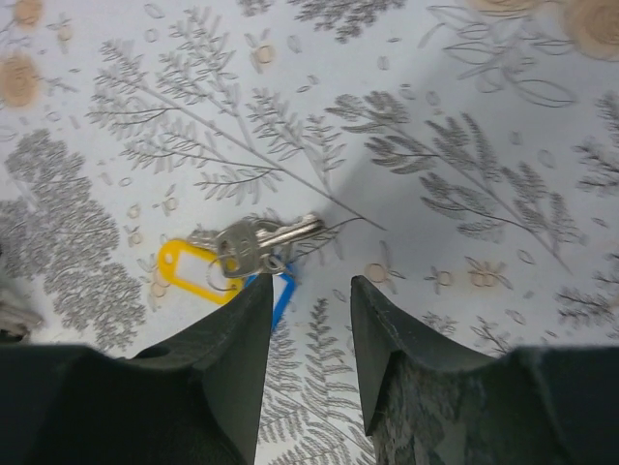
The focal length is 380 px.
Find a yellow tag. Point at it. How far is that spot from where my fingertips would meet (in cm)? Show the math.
Where the fingertips would meet: at (311, 284), depth ~ 14.9 cm
Yellow tag: at (191, 268), depth ~ 18.4 cm
Forward = object depth - fingertip depth = 18.4 - 14.9 = 3.5 cm
Right of the fingertips ~ -5.8 cm
Down from the fingertips ~ -0.3 cm
Straight-line distance = sqrt(forward**2 + right**2 + down**2) = sqrt(3.5**2 + (-5.8)**2 + (-0.3)**2) = 6.8 cm
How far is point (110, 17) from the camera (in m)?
0.19
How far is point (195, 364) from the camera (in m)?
0.06
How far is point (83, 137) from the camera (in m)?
0.20
